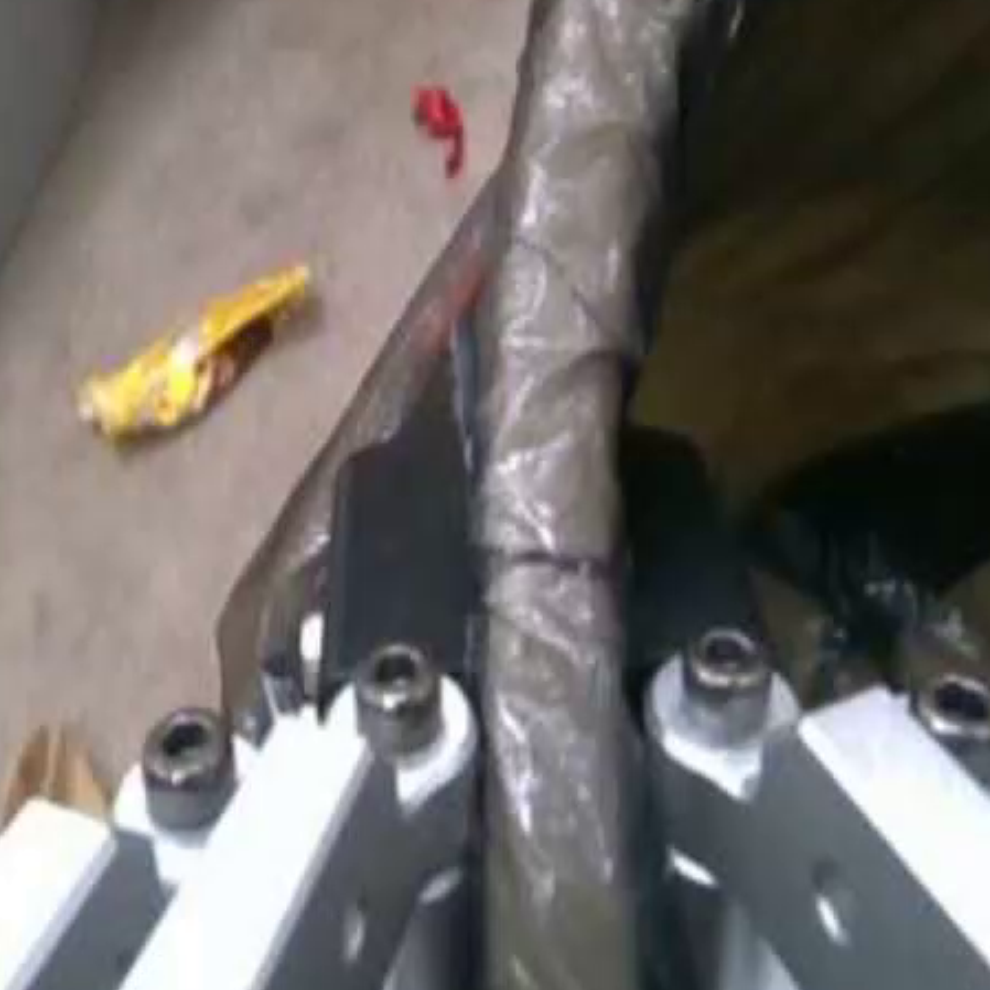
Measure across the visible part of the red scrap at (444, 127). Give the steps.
Actual size: about 7.6 cm
Endpoints: (420, 86), (464, 160)
Apparent size = sqrt((464 - 420)^2 + (160 - 86)^2) = 86 px
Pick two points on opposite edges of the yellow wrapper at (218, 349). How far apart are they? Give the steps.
Actual size: about 18.3 cm
Endpoints: (95, 429), (308, 291)
Apparent size = sqrt((308 - 95)^2 + (429 - 291)^2) = 254 px
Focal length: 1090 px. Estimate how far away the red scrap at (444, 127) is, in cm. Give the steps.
Depth = focal length * actual size / apparent size = 1090 * 7.6 / 86 = 96.3 cm
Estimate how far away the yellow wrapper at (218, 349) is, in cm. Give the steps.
Depth = focal length * actual size / apparent size = 1090 * 18.3 / 254 = 78.5 cm
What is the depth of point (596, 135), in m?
0.12
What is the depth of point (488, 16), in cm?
111.5
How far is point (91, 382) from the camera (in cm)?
82.5
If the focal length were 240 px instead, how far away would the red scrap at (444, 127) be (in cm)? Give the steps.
Depth = focal length * actual size / apparent size = 240 * 7.6 / 86 = 21.2 cm
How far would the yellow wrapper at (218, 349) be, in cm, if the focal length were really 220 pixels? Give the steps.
Depth = focal length * actual size / apparent size = 220 * 18.3 / 254 = 15.9 cm
